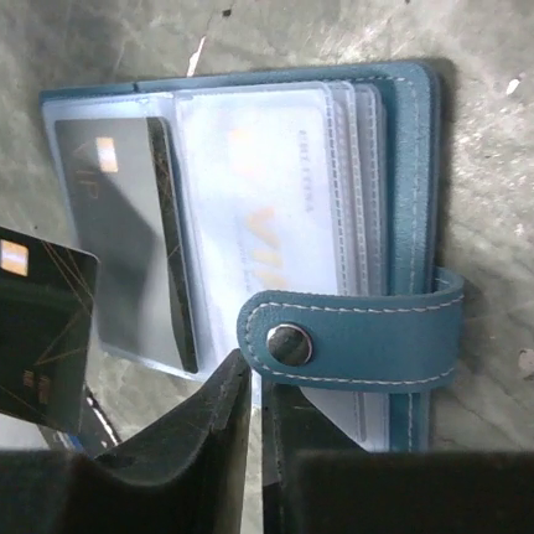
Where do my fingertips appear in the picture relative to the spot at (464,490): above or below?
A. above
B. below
A
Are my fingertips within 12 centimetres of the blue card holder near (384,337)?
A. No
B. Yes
B
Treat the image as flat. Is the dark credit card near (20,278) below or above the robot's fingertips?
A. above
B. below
A
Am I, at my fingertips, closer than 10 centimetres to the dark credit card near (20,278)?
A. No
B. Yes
B
